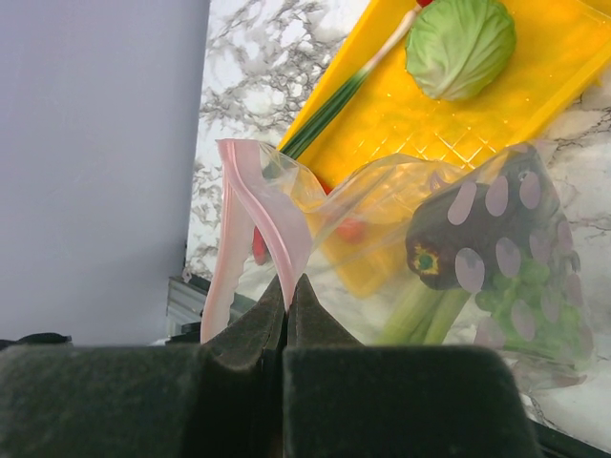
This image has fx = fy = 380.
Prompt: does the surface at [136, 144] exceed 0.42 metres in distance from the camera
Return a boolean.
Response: true

